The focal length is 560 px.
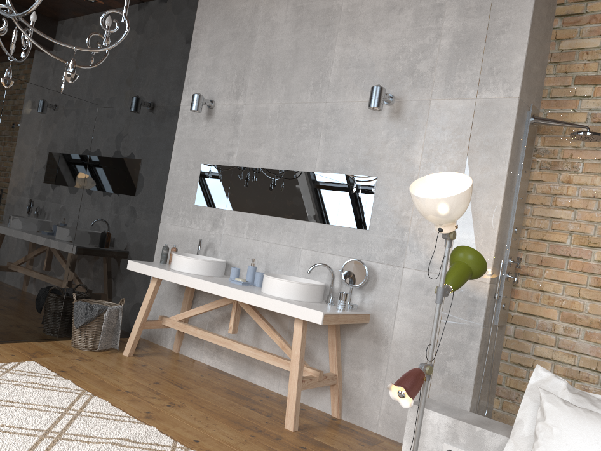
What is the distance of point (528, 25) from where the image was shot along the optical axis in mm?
2773

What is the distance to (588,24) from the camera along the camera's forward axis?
8.54 feet

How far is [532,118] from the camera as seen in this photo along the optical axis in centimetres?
271

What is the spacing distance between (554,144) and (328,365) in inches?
85.4

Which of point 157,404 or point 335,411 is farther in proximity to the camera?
point 335,411

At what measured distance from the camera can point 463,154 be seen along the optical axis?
11.7ft

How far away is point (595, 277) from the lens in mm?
2466

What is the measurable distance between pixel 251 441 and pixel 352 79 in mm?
2585

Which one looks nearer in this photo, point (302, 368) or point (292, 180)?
point (302, 368)

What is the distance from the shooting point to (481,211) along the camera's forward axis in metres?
2.81

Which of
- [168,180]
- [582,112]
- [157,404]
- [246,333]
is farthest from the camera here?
[168,180]

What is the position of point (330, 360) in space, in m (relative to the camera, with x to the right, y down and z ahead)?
(0.21, 0.94, 3.92)

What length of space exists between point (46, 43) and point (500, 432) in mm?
4081

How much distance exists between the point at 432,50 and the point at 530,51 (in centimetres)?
111

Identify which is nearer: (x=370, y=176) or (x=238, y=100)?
(x=370, y=176)

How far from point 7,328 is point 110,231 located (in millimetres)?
1121

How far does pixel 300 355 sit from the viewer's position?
140 inches

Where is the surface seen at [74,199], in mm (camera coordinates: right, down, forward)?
(-1868, -213, 4642)

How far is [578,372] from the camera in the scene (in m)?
2.46

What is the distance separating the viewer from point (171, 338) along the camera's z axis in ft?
16.6

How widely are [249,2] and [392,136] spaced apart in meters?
2.02

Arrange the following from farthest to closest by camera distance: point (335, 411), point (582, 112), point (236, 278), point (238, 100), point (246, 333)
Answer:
point (238, 100), point (246, 333), point (236, 278), point (335, 411), point (582, 112)

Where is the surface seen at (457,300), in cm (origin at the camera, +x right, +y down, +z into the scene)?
(78, 38, 283)
